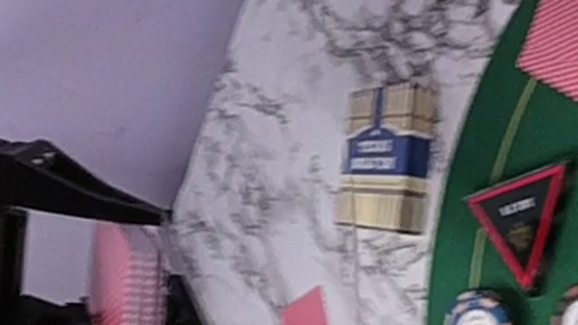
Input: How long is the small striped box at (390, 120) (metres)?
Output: 0.087 m
